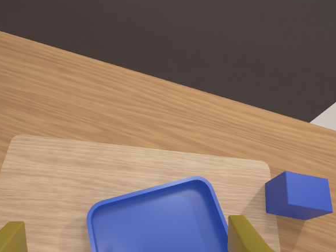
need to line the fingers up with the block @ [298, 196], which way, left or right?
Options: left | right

right

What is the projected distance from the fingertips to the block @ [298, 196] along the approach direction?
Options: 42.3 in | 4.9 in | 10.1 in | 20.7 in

10.1 in

